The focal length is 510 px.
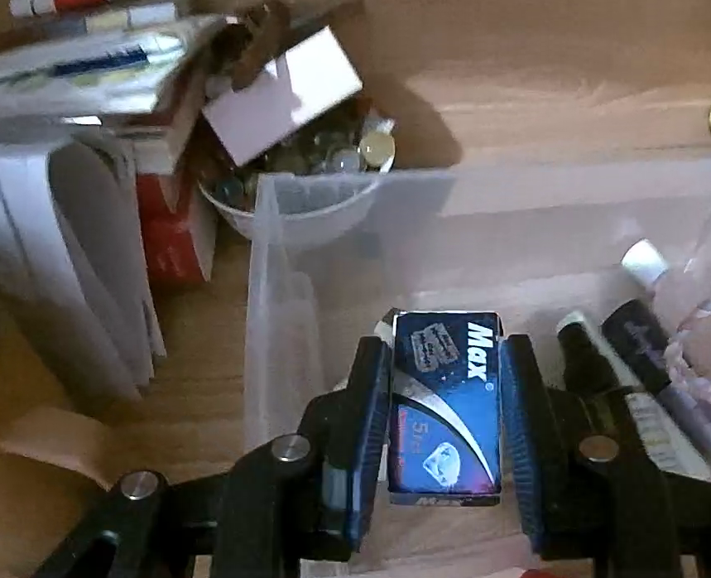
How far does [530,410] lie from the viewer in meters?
0.09

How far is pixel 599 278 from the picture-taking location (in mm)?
264

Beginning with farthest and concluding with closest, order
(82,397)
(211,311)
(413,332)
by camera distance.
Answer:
1. (211,311)
2. (82,397)
3. (413,332)

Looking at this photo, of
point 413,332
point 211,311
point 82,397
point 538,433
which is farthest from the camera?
point 211,311

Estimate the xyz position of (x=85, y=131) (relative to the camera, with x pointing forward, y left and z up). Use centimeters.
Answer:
(15.4, 9.6, 5.0)

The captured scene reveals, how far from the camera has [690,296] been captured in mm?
227

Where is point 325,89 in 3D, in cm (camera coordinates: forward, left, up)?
(22.3, 1.6, 9.1)

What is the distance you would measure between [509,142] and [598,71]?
0.273 feet

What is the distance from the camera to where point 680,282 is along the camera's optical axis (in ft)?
0.76

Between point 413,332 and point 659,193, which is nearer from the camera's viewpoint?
point 413,332

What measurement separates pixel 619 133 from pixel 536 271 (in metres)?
0.17

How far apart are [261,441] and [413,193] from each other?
0.13 metres

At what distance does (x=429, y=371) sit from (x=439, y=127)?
0.803 feet

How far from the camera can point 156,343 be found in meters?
0.24

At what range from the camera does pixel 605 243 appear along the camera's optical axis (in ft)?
0.83

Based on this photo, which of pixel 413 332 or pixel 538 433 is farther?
pixel 413 332

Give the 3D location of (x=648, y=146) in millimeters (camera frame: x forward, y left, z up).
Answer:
(350, -235, 112)

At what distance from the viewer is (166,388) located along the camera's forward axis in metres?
0.23

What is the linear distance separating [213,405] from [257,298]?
3.43 inches

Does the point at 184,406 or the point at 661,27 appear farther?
the point at 661,27

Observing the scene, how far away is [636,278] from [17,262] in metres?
0.30

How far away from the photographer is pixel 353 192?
0.22m

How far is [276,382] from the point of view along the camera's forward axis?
15.9cm
